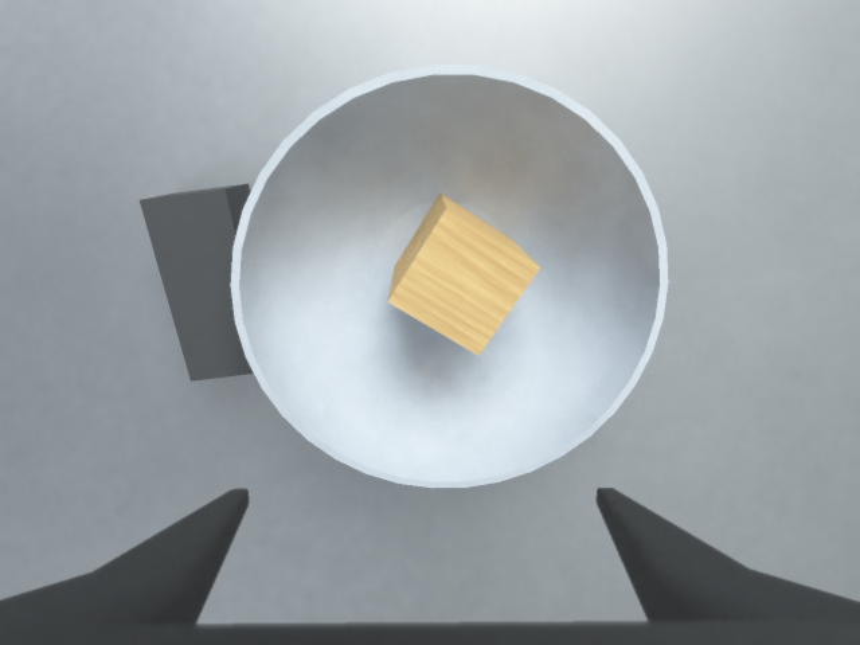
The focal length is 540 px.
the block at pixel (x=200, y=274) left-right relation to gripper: left
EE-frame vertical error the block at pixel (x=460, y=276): up 2 cm
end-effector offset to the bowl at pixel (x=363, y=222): left 3 cm / up 4 cm / forward 15 cm
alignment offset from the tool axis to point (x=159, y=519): left 14 cm / down 12 cm
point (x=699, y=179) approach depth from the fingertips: 16 cm
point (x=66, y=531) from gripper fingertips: 28 cm
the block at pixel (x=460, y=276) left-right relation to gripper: right
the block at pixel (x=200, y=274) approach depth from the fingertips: 13 cm
